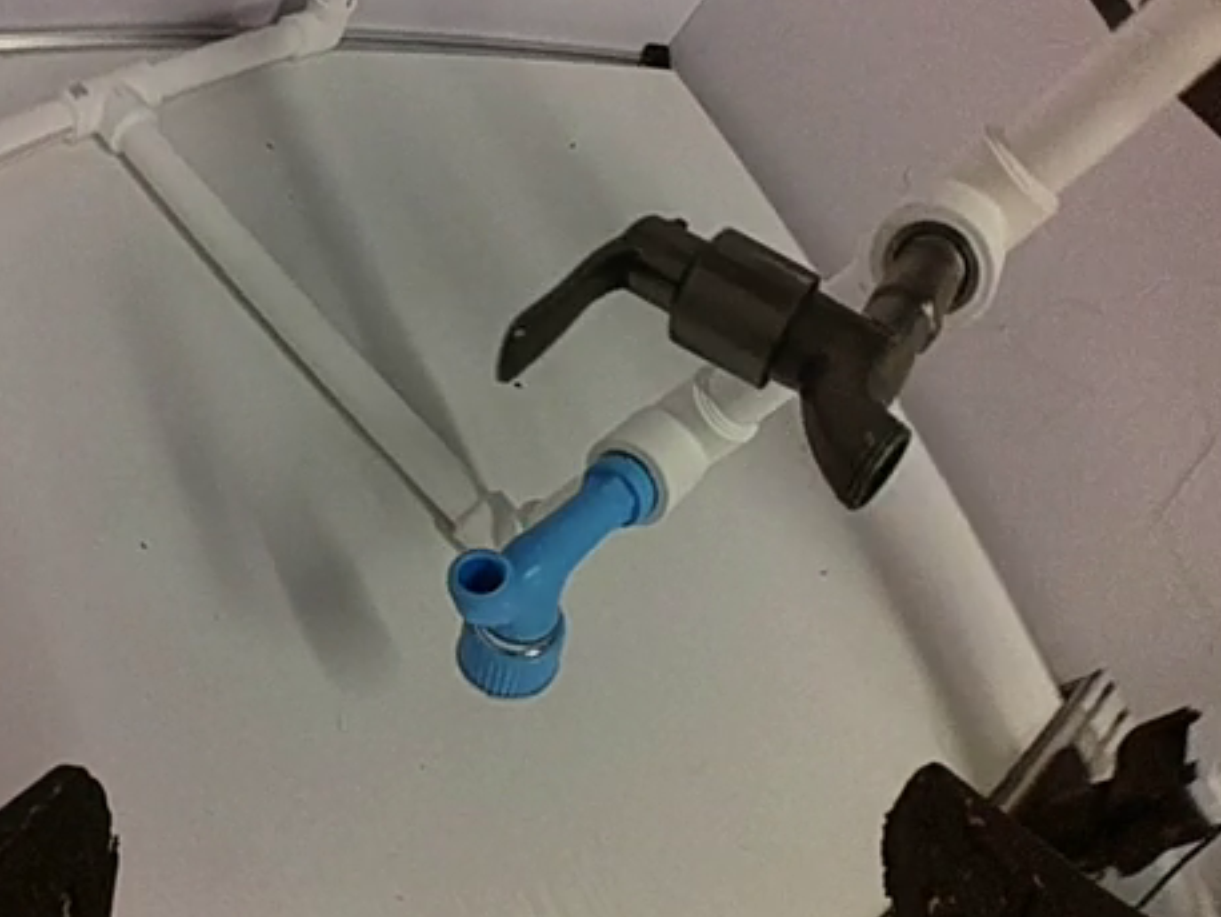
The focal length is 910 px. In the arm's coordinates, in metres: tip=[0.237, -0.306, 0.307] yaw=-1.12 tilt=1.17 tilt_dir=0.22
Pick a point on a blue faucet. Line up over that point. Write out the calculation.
Blue faucet: at (505, 590)
Where the gripper would land: (154, 902)
Gap right in the picture ≈ 0.073 m
Gap up in the picture ≈ 0.099 m
Picture right, in the arm's axes = (cos(yaw), sin(yaw)) = (cos(-1.12), sin(-1.12)) = (0.436, -0.900)
Picture up, in the arm's axes = (-sin(yaw), cos(yaw)) = (0.900, 0.436)
Move = gap right × picture right + gap up × picture up = 0.073 × (0.436, -0.900) + 0.099 × (0.900, 0.436) = (0.121, -0.023) m
New position = tip + move = (0.237, -0.306) + (0.121, -0.023) = (0.358, -0.329) m
Length of the move = √(0.121² + (-0.023)²) = 0.123 m
Lined up before moving (within 0.02 m)? 0.123 ≥ 0.02, so no
